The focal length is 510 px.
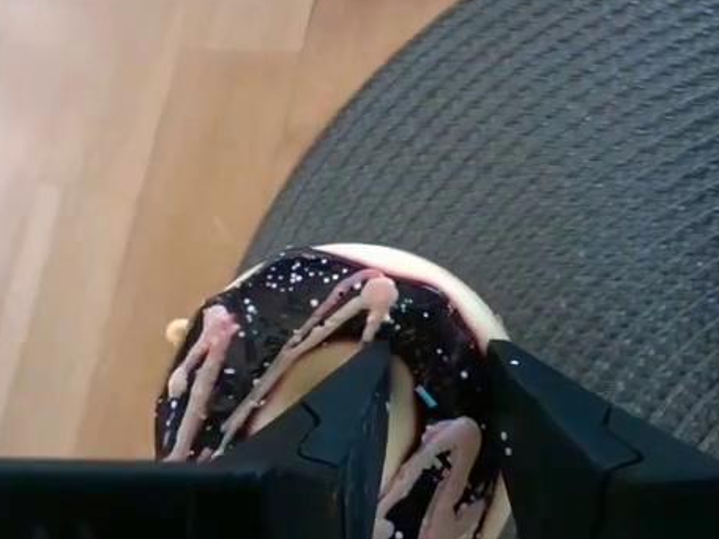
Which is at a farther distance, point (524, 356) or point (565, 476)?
point (524, 356)

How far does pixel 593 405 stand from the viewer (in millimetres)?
72

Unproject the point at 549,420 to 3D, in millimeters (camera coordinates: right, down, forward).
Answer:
(27, 22, 71)

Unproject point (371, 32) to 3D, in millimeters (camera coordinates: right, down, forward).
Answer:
(3, -65, 140)

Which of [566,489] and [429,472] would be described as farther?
[429,472]

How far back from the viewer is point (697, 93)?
0.352 ft

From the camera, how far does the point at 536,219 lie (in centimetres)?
11.4

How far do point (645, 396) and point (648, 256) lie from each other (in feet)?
0.10

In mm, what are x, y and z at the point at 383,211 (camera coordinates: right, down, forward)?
(6, -14, 128)

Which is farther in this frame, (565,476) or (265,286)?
(265,286)

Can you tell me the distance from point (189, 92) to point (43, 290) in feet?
0.25

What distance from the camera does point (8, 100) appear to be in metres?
0.19

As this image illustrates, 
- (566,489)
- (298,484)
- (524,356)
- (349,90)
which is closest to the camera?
(298,484)

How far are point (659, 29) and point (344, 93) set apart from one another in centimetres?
7.8

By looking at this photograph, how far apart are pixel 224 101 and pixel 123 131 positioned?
37 mm

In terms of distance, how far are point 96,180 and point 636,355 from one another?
160mm

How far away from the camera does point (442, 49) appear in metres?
0.13

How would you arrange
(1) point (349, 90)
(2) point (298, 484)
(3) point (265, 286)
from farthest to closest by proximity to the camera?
(1) point (349, 90) → (3) point (265, 286) → (2) point (298, 484)

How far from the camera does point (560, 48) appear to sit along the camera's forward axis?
120 millimetres

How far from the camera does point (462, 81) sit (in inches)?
4.99

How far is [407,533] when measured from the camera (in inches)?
3.81

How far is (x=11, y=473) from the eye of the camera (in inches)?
1.41

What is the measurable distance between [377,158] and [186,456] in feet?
0.27
